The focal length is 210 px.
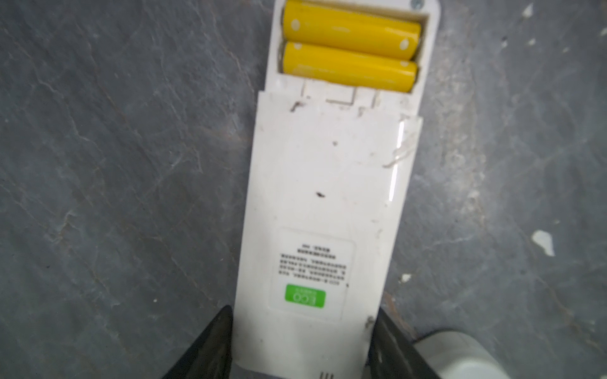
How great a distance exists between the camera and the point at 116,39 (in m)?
0.090

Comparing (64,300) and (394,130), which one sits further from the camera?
(64,300)

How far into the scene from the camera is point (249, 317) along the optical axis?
0.260ft

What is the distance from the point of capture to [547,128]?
0.255 feet

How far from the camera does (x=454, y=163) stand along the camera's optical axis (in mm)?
83

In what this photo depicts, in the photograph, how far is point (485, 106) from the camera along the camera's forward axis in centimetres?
7.9

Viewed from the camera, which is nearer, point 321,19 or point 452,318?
point 321,19

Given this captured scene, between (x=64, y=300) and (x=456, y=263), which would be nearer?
(x=456, y=263)

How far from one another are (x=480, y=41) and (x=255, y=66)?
83 millimetres

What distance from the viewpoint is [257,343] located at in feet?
0.262

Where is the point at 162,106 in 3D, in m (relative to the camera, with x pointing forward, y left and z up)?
(0.092, 0.060, 0.035)

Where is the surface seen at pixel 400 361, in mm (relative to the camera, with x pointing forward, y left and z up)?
(62, -29, -46)

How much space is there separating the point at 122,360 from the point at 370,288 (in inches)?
5.52

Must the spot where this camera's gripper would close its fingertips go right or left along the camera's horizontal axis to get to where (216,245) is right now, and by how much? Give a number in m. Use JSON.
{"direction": "left", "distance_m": 0.039}

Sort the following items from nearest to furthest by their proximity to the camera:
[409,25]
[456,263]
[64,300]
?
[409,25]
[456,263]
[64,300]

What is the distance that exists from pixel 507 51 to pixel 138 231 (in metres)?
0.168

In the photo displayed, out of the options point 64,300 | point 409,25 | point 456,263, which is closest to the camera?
point 409,25

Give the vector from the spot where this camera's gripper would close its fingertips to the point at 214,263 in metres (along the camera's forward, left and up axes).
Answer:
(0.007, 0.040, 0.019)

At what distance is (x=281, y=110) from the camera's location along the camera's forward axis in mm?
70

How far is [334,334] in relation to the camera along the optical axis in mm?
77

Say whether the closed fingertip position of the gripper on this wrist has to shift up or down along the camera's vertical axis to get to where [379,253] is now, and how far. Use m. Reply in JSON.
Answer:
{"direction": "up", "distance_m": 0.032}

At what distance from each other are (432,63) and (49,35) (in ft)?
0.528

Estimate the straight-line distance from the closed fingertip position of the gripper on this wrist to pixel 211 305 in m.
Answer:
0.045

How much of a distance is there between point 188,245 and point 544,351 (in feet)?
0.534

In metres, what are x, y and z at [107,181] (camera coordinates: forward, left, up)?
(0.101, 0.092, 0.005)

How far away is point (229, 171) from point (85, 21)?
0.279 ft

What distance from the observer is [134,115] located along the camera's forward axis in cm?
9.4
